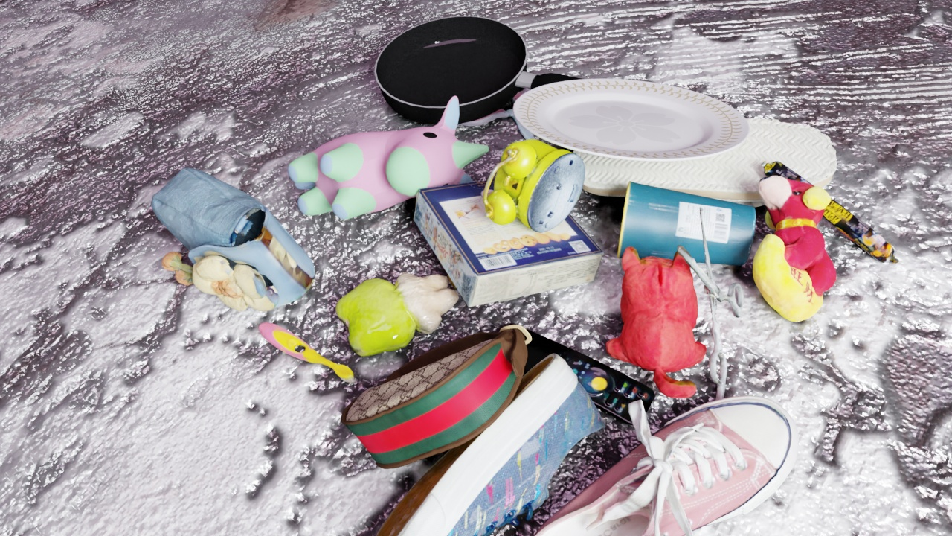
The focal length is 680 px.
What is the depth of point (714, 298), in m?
0.584
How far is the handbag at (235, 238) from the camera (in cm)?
73.0
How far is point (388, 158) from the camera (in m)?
0.725
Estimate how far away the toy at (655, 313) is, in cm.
59.2
